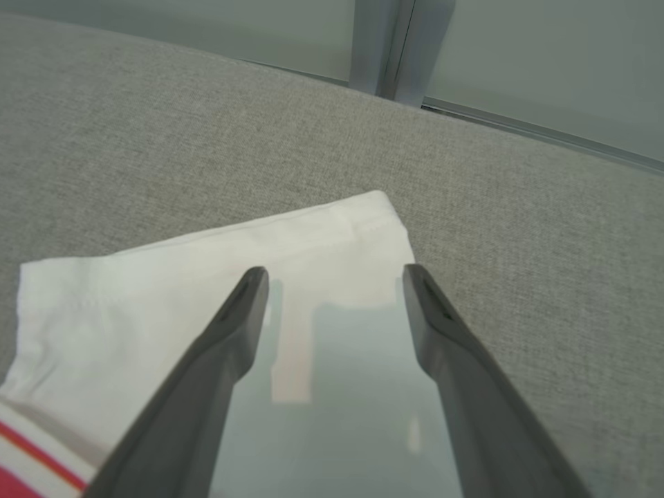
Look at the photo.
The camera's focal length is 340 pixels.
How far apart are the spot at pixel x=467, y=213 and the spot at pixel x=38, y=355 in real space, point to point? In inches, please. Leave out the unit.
7.3
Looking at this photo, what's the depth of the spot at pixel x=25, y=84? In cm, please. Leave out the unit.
16.9
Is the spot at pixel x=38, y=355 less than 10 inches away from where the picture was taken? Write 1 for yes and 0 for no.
1
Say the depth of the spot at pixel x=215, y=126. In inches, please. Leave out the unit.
6.6
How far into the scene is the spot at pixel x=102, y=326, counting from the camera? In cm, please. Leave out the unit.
12.8
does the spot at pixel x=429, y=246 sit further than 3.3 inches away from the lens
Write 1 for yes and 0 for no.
1
